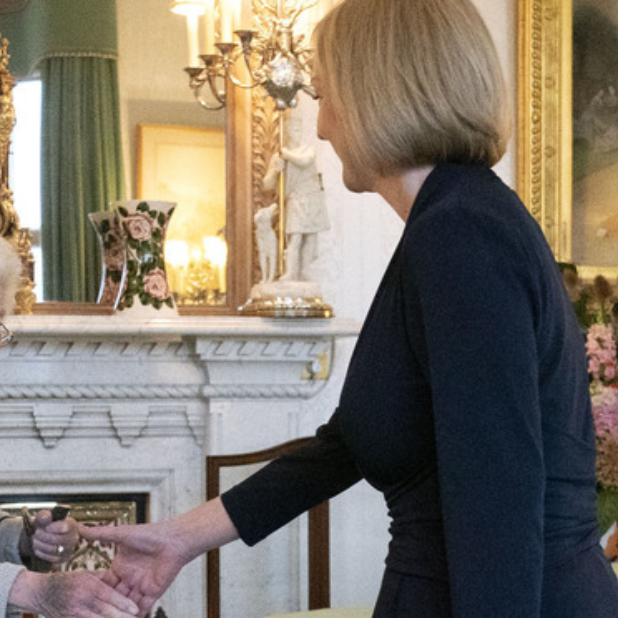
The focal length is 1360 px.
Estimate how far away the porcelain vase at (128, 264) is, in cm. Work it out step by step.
Endpoints: (133, 200), (133, 313)
Actual size ~ 33.0 cm
Size in pixels = 313 - 200 = 113 px
Distance from the camera = focal length * actual size / size in pixels = 1360 * 33.0 / 113 = 397.2 cm
